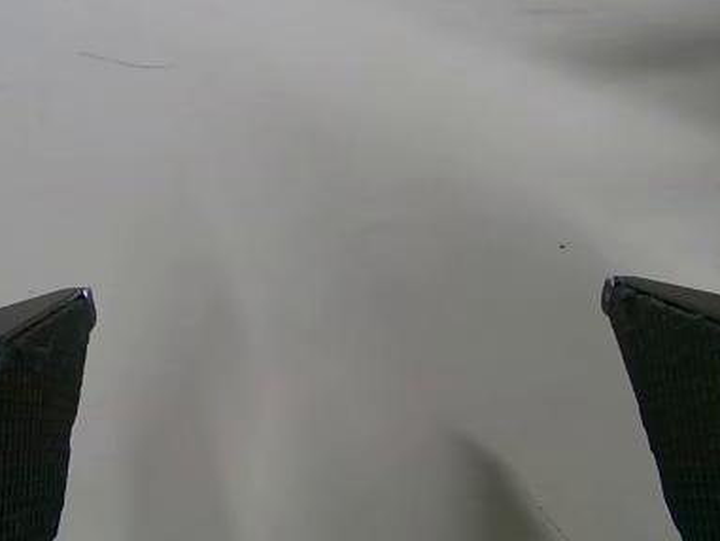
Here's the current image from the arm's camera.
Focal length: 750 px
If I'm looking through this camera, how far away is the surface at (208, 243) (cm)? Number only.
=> 17.4
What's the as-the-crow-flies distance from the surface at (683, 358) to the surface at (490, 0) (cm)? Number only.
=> 19.3
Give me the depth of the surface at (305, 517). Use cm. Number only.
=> 12.6
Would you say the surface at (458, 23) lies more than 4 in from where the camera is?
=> yes
